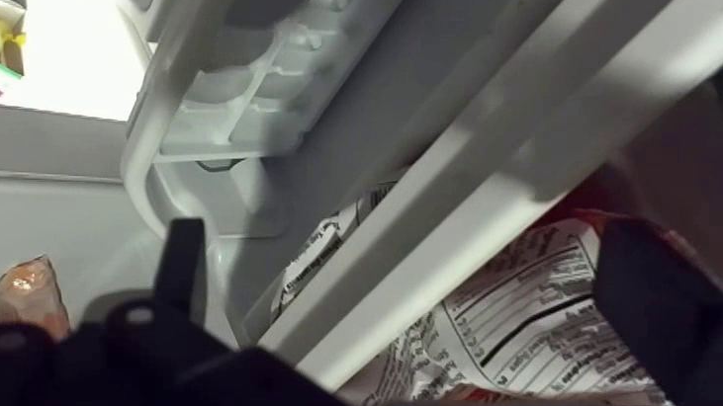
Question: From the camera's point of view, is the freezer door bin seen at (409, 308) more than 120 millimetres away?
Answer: yes

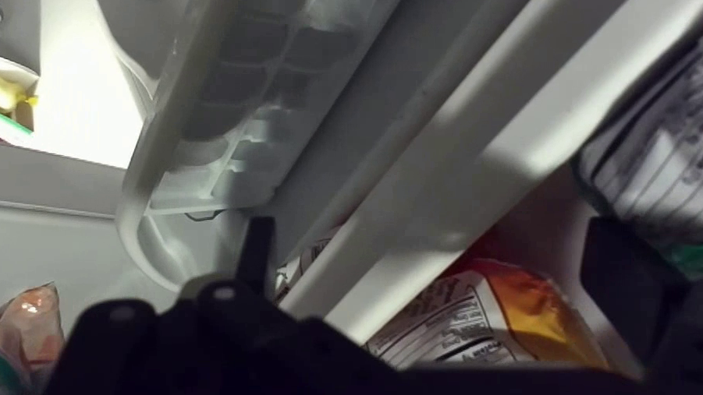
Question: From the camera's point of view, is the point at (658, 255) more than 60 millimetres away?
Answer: yes

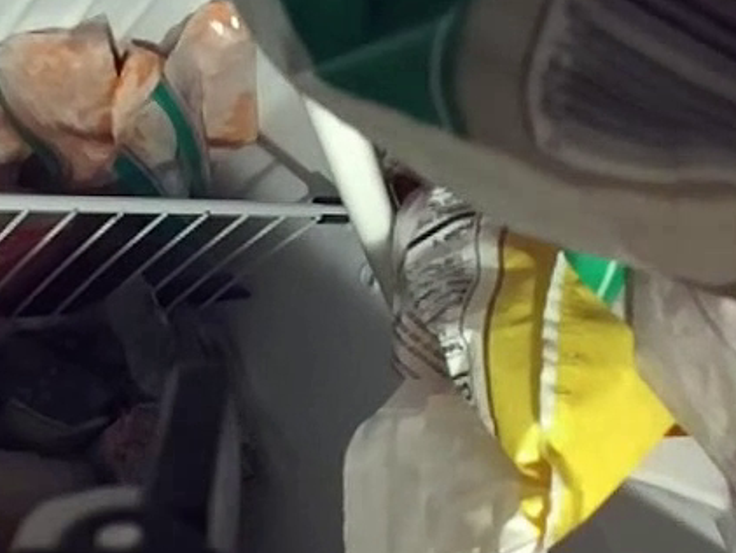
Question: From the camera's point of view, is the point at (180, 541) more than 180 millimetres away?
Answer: no

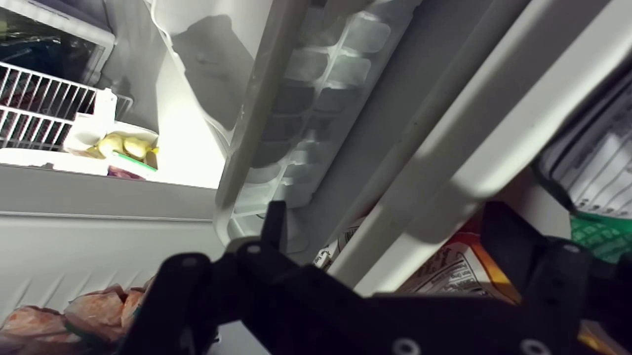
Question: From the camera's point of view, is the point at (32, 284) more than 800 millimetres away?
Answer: no

